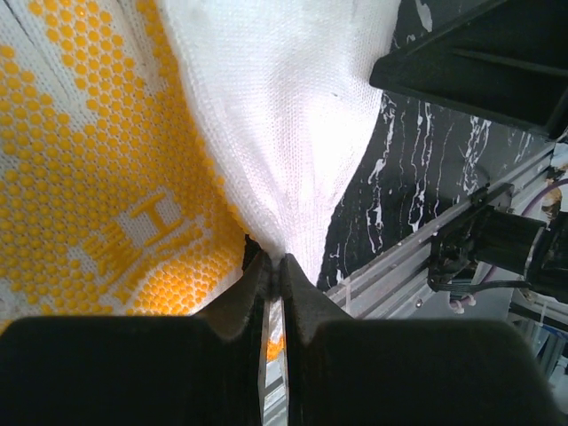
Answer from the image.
Input: Find the depth of the orange-dotted glove at 90,177.
1. 8 centimetres
2. 12 centimetres
Output: 2
Input: From this vantage point, how far off is the surface at 114,79?
1. 20 centimetres
2. 4 centimetres
3. 7 centimetres
4. 12 centimetres
Output: 4
Input: Please estimate how far the white knit at 284,116 lies from the surface at 32,158.
1. 10 centimetres
2. 17 centimetres
Output: 1
Input: How far from the camera would you say the white knit at 284,116 is?
1. 10 centimetres
2. 15 centimetres
Output: 2
Input: What's the camera's distance to the surface at 93,256?
1. 7 centimetres
2. 13 centimetres
Output: 2
Input: How much further from the camera does the surface at 299,122 appear to be than the surface at 32,158?
1. 9 centimetres
2. 5 centimetres
Output: 2
